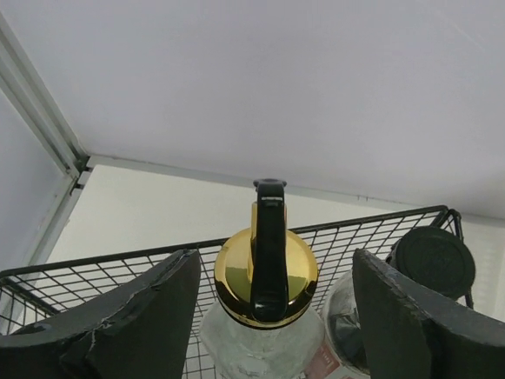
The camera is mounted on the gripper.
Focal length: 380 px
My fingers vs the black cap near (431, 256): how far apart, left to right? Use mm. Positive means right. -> +62
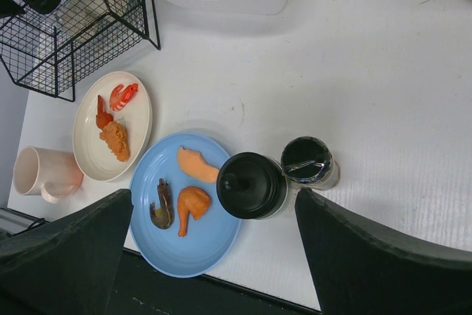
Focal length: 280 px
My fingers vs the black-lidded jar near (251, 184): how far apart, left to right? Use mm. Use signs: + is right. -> +33
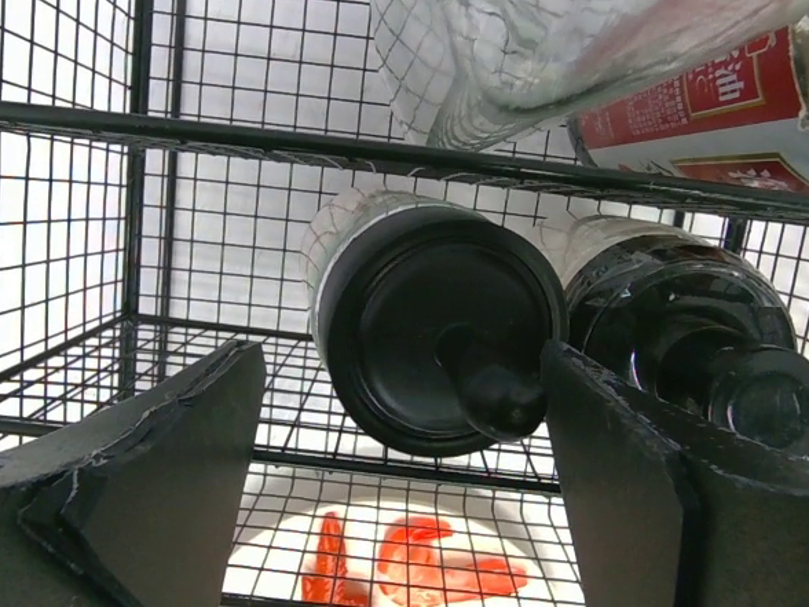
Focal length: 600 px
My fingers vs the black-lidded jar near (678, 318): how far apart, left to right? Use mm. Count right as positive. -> +63
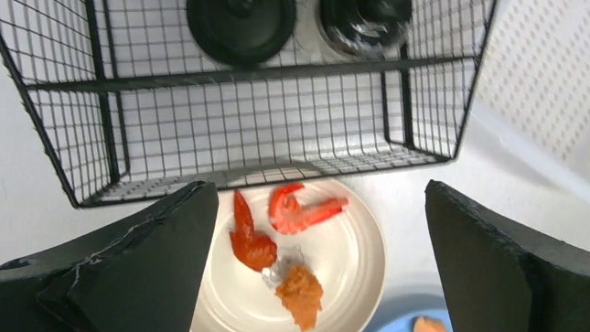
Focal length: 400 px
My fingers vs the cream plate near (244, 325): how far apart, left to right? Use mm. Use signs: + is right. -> -76
